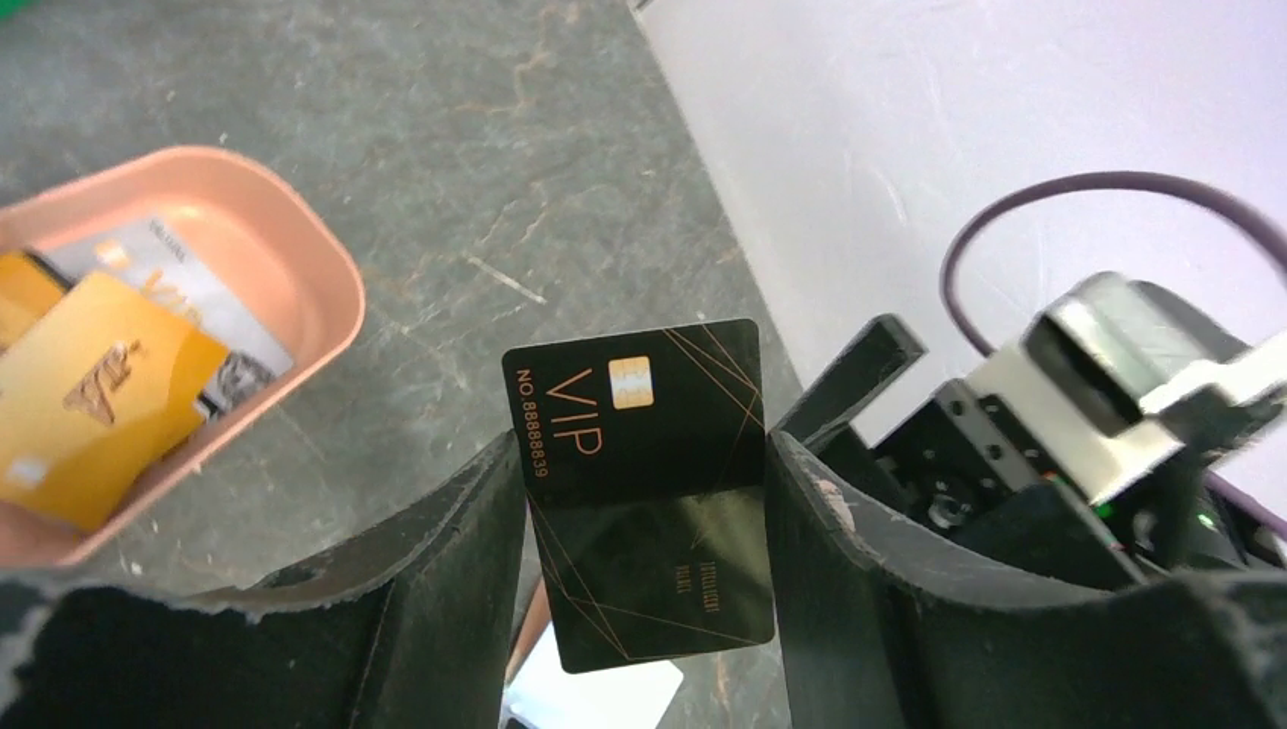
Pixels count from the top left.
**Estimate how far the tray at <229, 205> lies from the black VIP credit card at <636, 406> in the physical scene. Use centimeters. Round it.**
approx. 26cm

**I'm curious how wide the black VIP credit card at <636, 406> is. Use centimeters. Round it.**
approx. 4cm

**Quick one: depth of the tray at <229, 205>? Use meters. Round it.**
approx. 0.30m

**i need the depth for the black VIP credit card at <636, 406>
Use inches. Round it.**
approx. 5in

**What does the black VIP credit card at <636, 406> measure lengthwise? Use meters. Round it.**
approx. 0.05m

